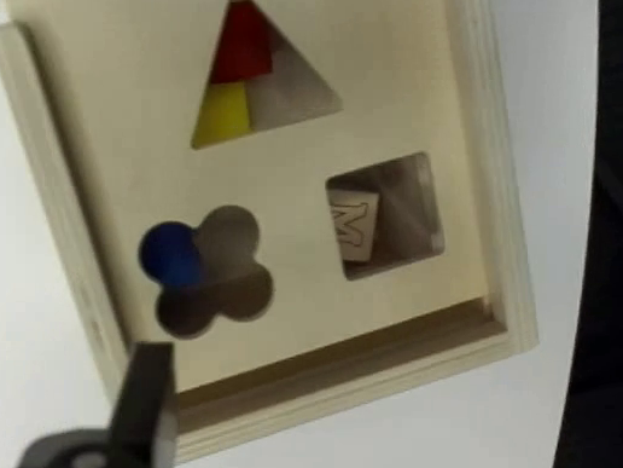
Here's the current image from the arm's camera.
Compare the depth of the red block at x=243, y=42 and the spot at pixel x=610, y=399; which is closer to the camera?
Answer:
The red block at x=243, y=42.
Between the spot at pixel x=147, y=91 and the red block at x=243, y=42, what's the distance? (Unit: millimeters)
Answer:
55 mm.
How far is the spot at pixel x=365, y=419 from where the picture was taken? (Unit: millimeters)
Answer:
448 mm.
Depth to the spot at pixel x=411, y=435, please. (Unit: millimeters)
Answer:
458 mm.
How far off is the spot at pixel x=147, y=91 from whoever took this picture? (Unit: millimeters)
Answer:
254 mm.
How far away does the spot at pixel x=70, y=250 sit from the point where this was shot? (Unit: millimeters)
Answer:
249 mm.
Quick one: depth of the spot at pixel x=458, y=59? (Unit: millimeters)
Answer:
272 mm.
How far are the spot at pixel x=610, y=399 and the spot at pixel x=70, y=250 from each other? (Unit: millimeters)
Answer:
1232 mm.
